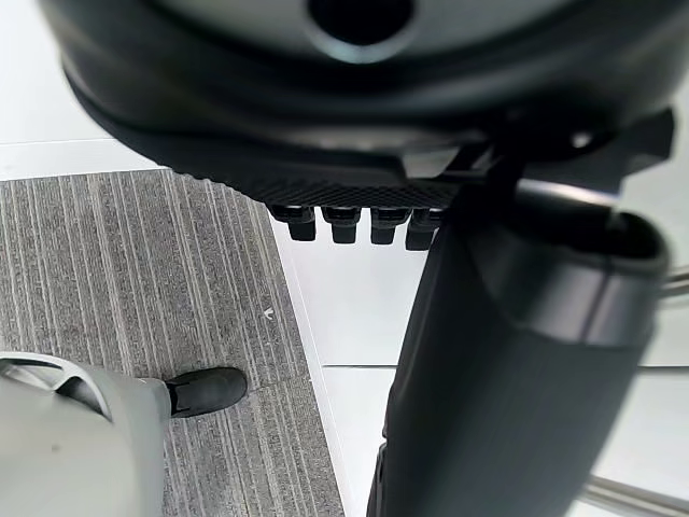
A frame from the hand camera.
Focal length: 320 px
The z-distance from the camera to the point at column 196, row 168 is 6.3 cm.
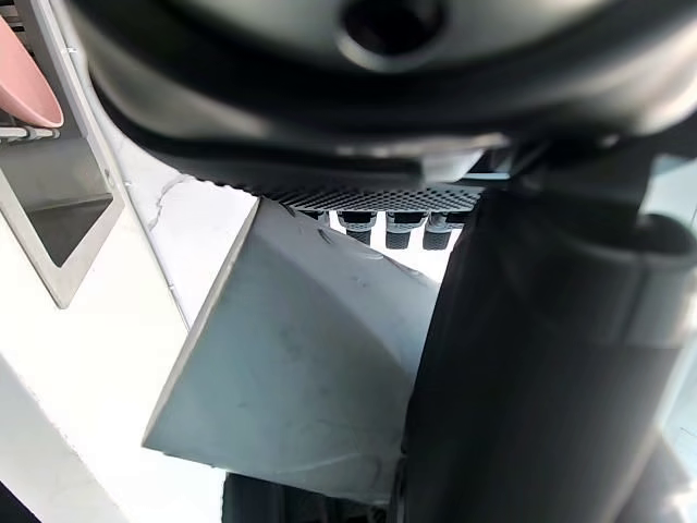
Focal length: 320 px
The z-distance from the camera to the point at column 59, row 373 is 23.8 cm.
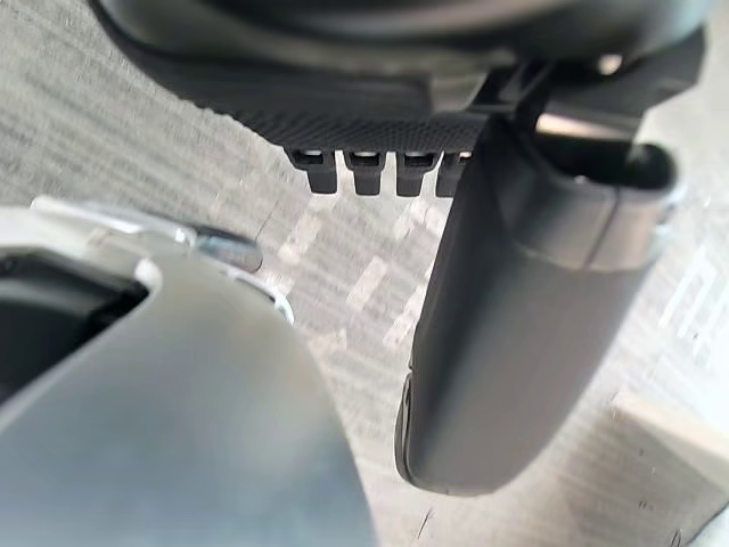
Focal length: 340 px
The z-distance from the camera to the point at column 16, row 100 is 47.0 cm.
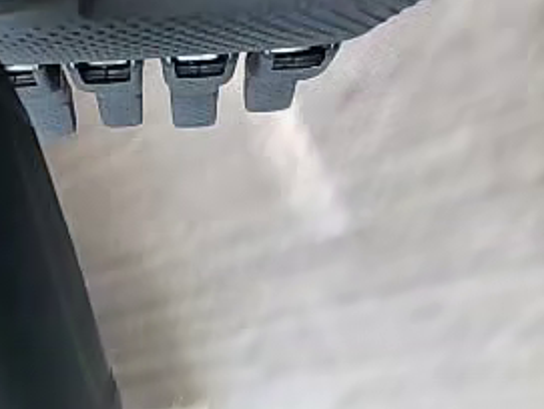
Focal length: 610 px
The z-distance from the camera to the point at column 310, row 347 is 90.3 cm.
